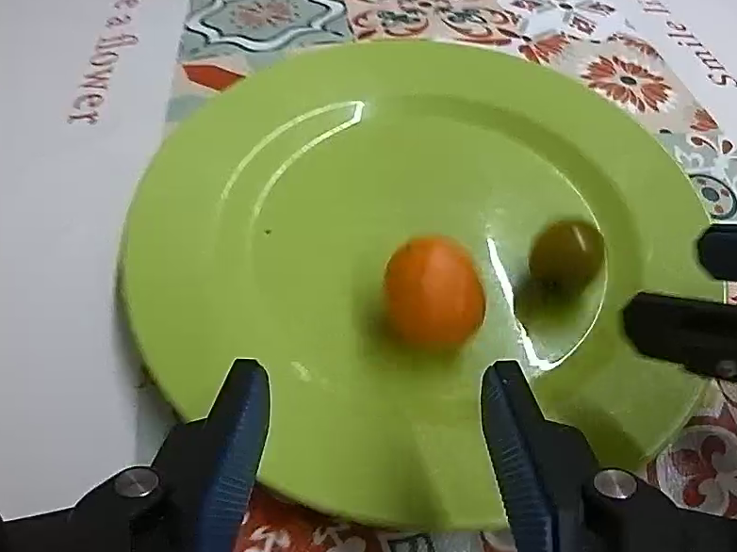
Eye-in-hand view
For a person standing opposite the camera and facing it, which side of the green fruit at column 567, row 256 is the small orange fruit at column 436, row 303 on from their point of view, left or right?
right
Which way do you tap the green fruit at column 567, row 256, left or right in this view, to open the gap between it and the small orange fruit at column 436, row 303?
right
